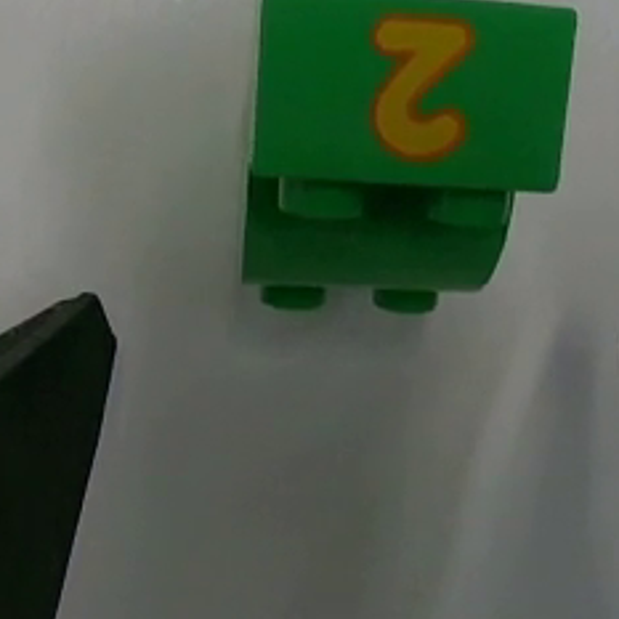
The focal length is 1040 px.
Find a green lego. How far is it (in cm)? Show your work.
Pixel: (405, 107)
Opposite edges: (253, 142), (558, 164)
Apparent size = √((558 - 253)² + (164 - 142)²) = 306 px
Actual size ≈ 3.1 cm
Distance = focal length × actual size / apparent size = 1040 × 3.1 / 306 = 10.5 cm
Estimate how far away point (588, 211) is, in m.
0.174
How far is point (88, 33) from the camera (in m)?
0.156
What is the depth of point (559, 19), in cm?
10.5
